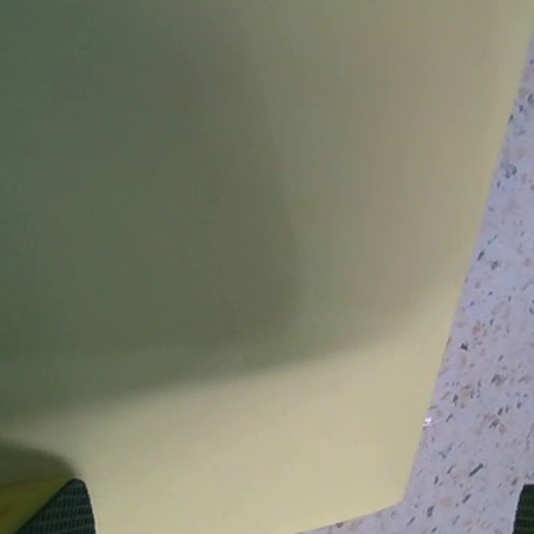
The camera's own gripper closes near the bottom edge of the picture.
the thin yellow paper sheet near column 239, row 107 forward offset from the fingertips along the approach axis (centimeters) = 2.2
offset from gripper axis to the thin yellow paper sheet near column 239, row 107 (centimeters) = left: 0.9, up: 5.5
